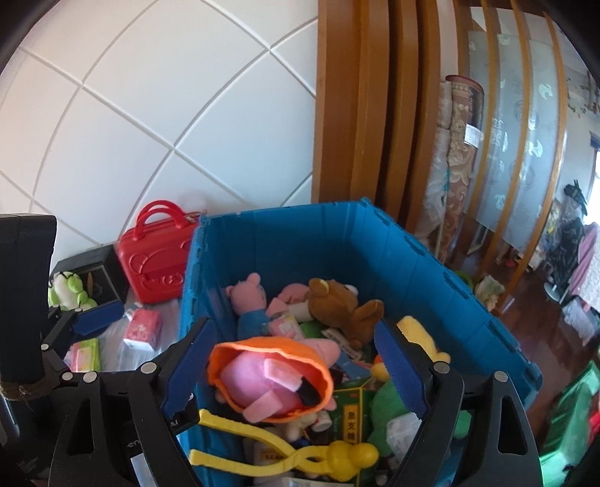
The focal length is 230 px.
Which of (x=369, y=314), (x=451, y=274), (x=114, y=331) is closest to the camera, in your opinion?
(x=451, y=274)

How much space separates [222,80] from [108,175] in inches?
17.09

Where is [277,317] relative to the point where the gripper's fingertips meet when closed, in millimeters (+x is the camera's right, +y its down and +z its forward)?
(-40, 99, 369)

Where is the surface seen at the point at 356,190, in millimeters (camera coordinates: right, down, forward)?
(199, -214, 710)

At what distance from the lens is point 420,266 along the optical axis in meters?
0.369

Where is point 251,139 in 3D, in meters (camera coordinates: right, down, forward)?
(-0.134, -0.352, 0.628)

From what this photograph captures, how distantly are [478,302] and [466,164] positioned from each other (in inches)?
33.92

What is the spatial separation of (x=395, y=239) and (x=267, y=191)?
0.463 m

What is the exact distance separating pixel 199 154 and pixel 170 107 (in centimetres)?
17.5

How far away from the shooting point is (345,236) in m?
0.588

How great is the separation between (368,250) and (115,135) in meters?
0.767

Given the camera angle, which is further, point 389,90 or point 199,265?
point 389,90

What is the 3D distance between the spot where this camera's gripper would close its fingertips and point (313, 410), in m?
0.115

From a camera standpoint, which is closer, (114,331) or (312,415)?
(312,415)

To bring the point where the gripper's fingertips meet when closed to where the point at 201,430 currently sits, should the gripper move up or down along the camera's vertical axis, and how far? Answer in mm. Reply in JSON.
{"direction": "down", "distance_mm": 109}

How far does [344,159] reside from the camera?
65.9 cm

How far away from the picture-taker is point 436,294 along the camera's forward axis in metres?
0.332

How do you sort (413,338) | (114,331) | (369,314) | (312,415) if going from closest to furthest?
(312,415) < (413,338) < (369,314) < (114,331)

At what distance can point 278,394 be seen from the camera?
183 millimetres

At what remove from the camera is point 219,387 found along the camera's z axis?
0.659 ft

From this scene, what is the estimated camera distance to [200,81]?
0.469m

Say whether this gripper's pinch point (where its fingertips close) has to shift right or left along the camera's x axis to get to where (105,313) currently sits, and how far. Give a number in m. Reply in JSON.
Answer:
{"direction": "left", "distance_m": 0.160}

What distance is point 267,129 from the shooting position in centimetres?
62.5

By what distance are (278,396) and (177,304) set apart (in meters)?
0.560

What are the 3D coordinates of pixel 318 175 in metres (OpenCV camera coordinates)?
(0.069, -0.244, 0.672)

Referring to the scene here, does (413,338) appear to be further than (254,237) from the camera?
No

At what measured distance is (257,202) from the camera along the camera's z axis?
754 millimetres
